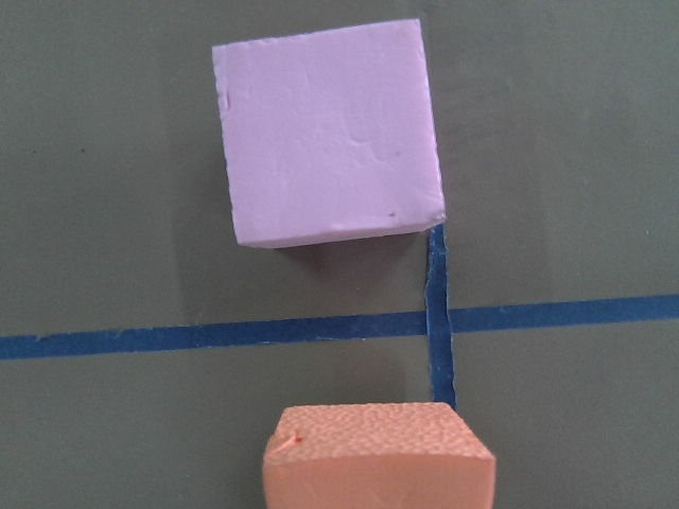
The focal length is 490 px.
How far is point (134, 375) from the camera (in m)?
0.204
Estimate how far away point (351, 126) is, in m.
0.144
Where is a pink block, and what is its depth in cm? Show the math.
Pixel: (326, 110)
Opposite edges: (225, 150), (432, 122)
Size in the image = √((432 - 225)² + (150 - 122)²) = 209 px
Actual size ≈ 6.1 cm
Depth = focal length · actual size / size in the image = 490 · 6.1 / 209 = 14.3 cm
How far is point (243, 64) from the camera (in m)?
0.145
